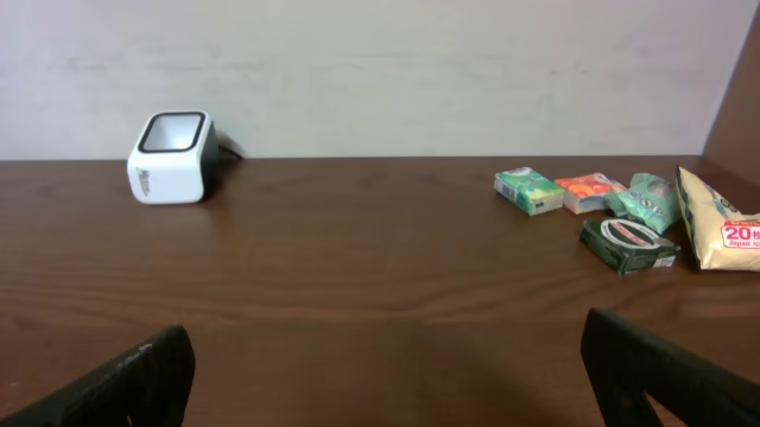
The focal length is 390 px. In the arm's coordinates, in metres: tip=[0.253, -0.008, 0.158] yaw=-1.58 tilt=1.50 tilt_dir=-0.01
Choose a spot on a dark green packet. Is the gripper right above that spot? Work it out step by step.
Dark green packet: at (628, 244)
Where the gripper would land: below the picture
Offset right in the picture ~ 0.249 m
Offset up in the picture ~ 0.250 m
Picture right, in the arm's axes = (cos(yaw), sin(yaw)) = (cos(-1.58), sin(-1.58)) = (-0.009, -1.000)
Picture up, in the arm's axes = (-sin(yaw), cos(yaw)) = (1.000, -0.009)
Move = offset right * picture right + offset up * picture up = 0.249 * (-0.009, -1.000) + 0.250 * (1.000, -0.009) = (0.248, -0.251) m
Goal = tip + move = (0.253, -0.008) + (0.248, -0.251) = (0.501, -0.259) m
Length of the move = sqrt(0.248**2 + (-0.251)**2) = 0.353 m
Lined up (within 0.02 m)? 0.353 >= 0.02, so no
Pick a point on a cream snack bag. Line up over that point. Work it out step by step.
Cream snack bag: at (719, 223)
Where the gripper would land: below the picture
Offset right in the picture ~ 0.332 m
Offset up in the picture ~ 0.254 m
Picture right, in the arm's axes = (cos(yaw), sin(yaw)) = (cos(-1.58), sin(-1.58)) = (-0.009, -1.000)
Picture up, in the arm's axes = (-sin(yaw), cos(yaw)) = (1.000, -0.009)
Move = offset right * picture right + offset up * picture up = 0.332 * (-0.009, -1.000) + 0.254 * (1.000, -0.009) = (0.251, -0.334) m
Goal = tip + move = (0.253, -0.008) + (0.251, -0.334) = (0.504, -0.342) m
Length of the move = sqrt(0.251**2 + (-0.334)**2) = 0.418 m
Already lined up (within 0.02 m)? 0.418 >= 0.02, so no
